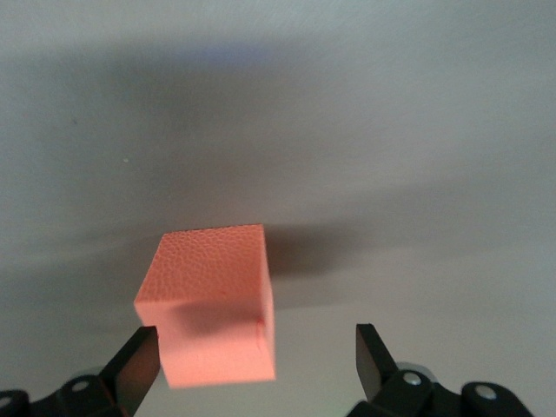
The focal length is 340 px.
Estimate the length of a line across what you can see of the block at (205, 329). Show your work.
Actual span ≈ 8.2 cm
Endpoints: (196, 230), (210, 384)
Apparent span = √((210 − 196)² + (384 − 230)²) = 155 px
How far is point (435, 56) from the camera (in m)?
0.153
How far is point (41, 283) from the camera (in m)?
0.214
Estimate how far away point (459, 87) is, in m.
0.160
